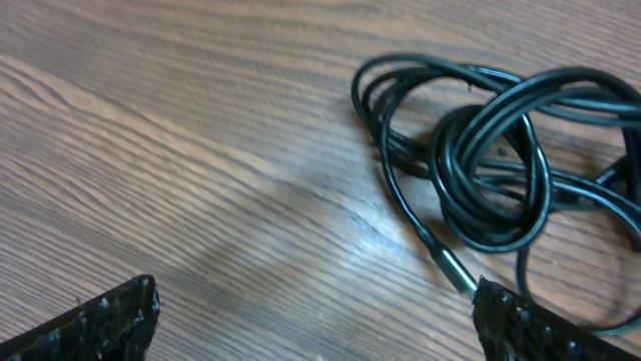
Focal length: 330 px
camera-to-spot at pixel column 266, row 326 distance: 173 mm.
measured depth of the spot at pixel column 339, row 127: 191 mm.
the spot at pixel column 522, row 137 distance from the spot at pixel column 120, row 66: 223 mm.
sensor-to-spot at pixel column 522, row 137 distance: 143 mm.
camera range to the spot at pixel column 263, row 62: 197 mm.
